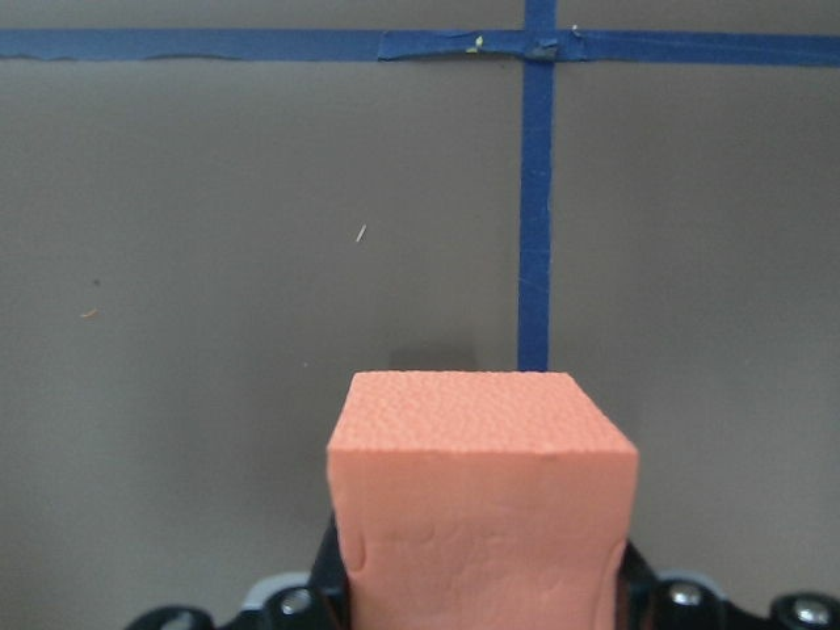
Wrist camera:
measured fingertip distance to the orange block located at [482, 486] (centimetres):
5
